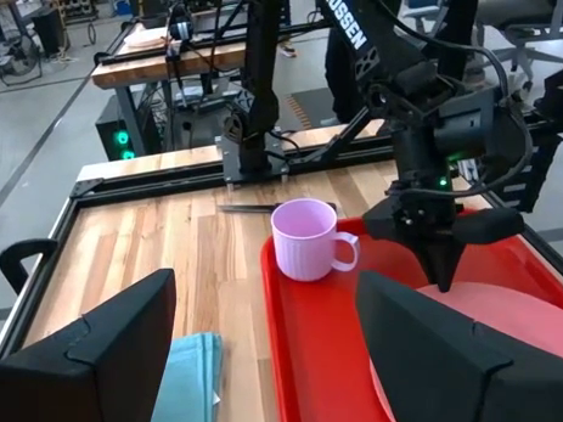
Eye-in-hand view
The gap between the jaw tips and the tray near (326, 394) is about 0.374m.
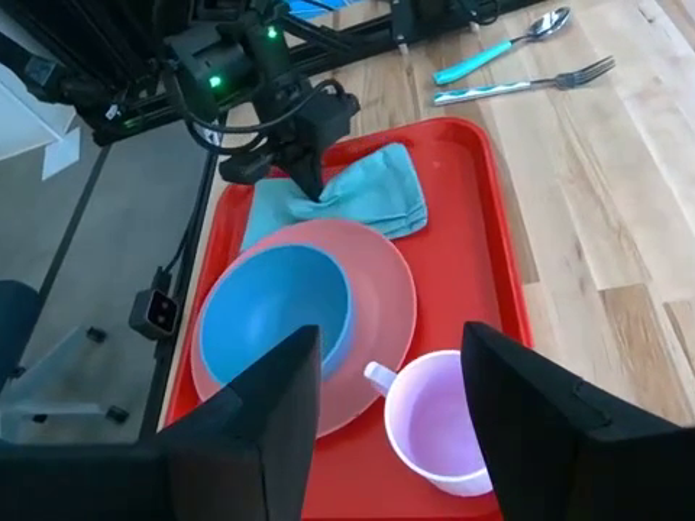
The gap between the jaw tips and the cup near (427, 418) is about 0.274m.
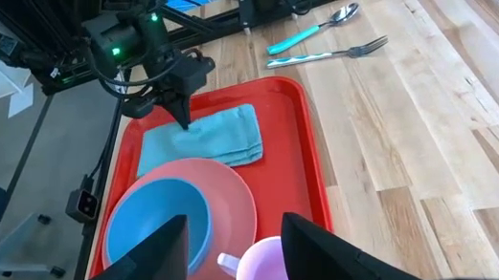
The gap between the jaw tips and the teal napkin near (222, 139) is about 0.435m.
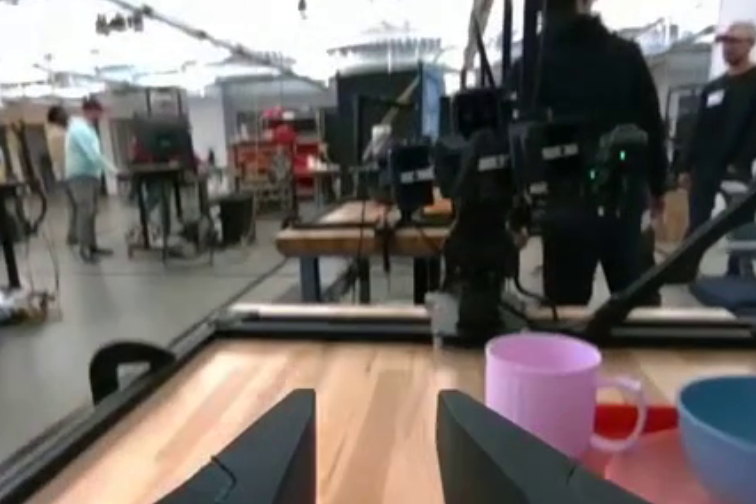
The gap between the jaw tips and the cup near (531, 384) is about 0.395m.
